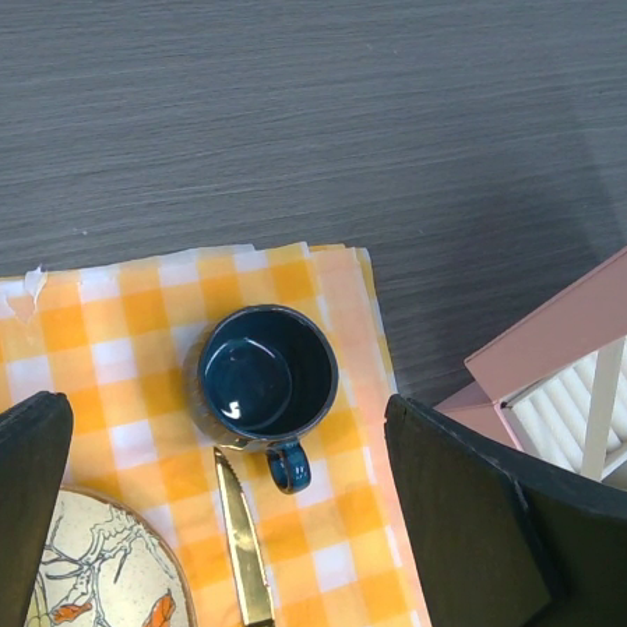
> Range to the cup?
348 mm
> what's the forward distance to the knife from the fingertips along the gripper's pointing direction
8 mm
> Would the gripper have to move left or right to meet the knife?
right
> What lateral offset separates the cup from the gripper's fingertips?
right 18 mm
